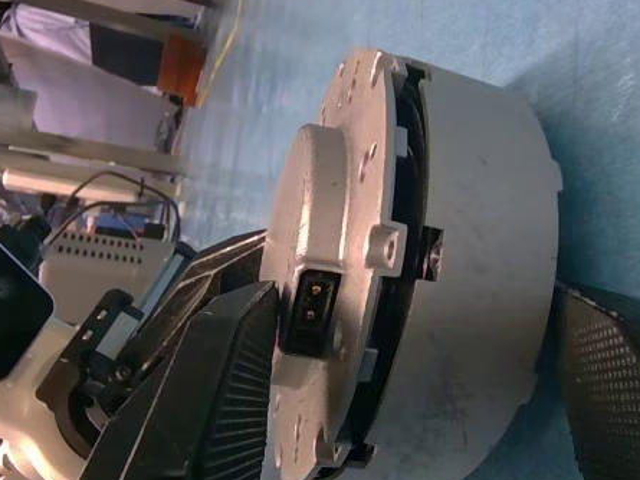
the point at (299, 173)-to-point at (49, 381) depth gap: 6.6cm
estimated depth of the point at (617, 405): 7.4cm
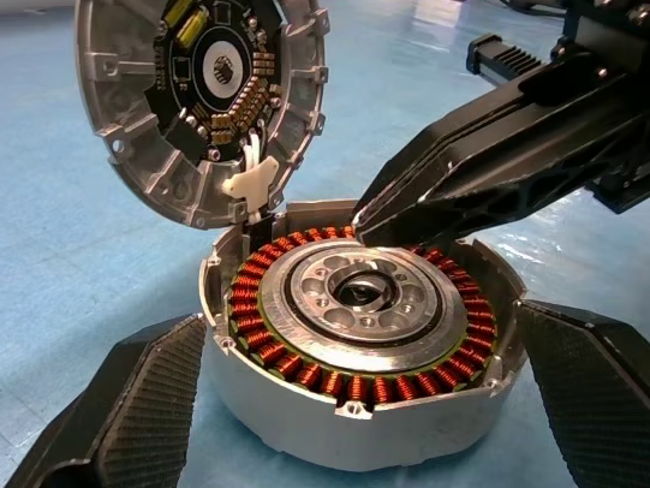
the point at (148, 409)-to-point at (340, 477) depth gap: 4.7cm
estimated depth of the point at (9, 251): 17.7cm
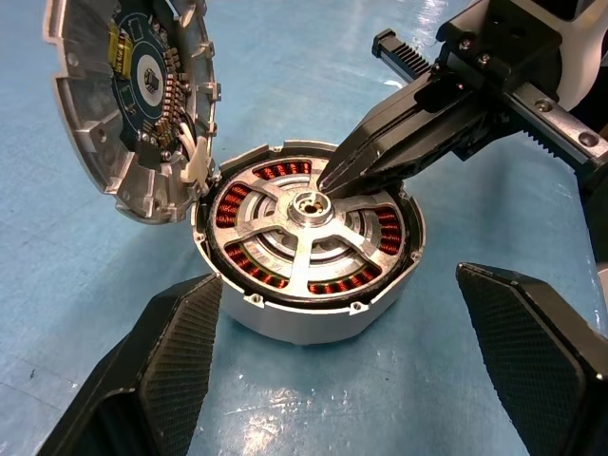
the point at (157, 111)-to-point at (390, 216) depth gap: 2.5cm
estimated depth of the point at (431, 425): 13.5cm
